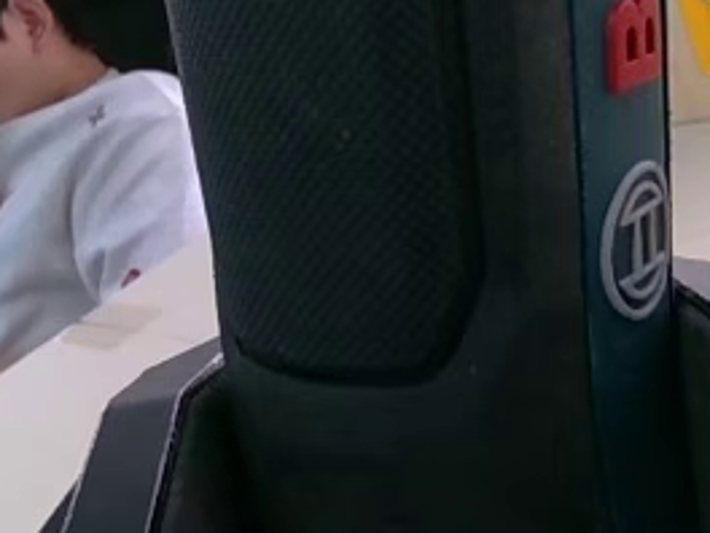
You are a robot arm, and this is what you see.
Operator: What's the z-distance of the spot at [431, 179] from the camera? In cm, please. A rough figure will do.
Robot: around 7 cm
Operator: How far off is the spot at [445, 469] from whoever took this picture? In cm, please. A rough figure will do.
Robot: around 7 cm
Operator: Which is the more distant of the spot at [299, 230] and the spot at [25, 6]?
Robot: the spot at [25, 6]
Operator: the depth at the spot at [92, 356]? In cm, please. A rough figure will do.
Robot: around 61 cm
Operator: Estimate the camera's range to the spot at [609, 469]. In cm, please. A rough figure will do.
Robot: around 7 cm
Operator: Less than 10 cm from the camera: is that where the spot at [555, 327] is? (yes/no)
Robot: yes
